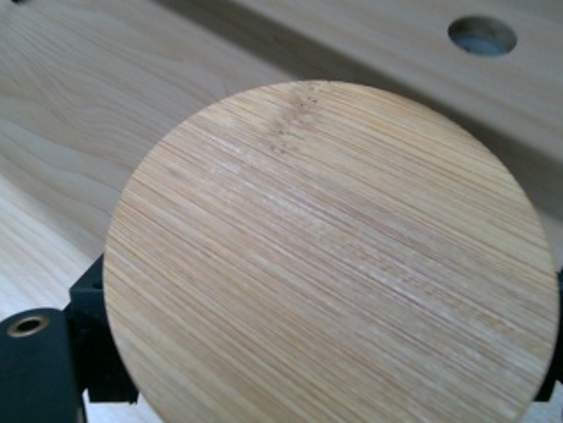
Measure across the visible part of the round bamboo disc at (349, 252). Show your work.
Physical size ≈ 7.8 cm
Edge pixels: (104, 252), (549, 252)
Size in pixels = 549 - 104 = 445 px
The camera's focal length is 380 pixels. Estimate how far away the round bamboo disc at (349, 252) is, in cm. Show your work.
Depth = focal length × physical size / size in pixels = 380 × 7.8 / 445 = 6.7 cm
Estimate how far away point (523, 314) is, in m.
0.06
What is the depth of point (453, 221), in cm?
6.8
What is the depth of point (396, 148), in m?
0.07
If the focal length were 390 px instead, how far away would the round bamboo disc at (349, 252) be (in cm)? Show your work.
Depth = focal length × physical size / size in pixels = 390 × 7.8 / 445 = 6.8 cm
